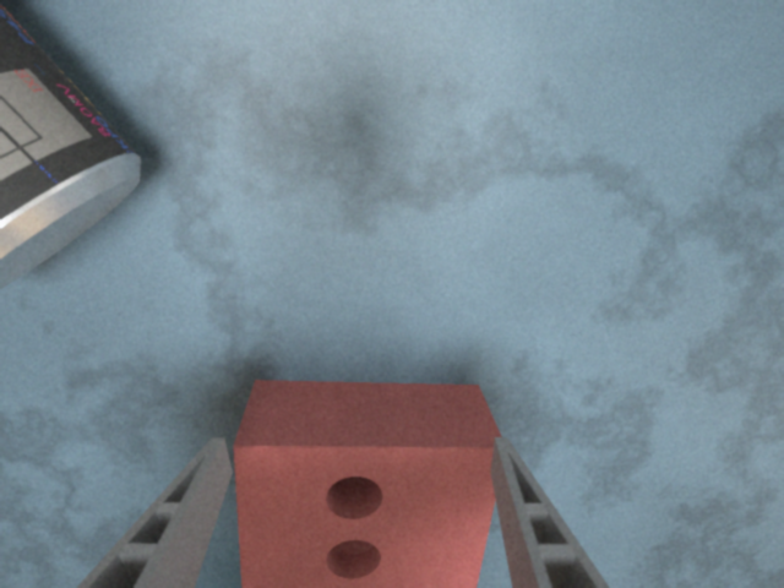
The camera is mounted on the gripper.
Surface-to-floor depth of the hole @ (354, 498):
1.7 cm
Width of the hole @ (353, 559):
2.0 cm
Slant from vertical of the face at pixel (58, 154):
31 degrees
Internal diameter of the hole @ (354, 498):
2.0 cm
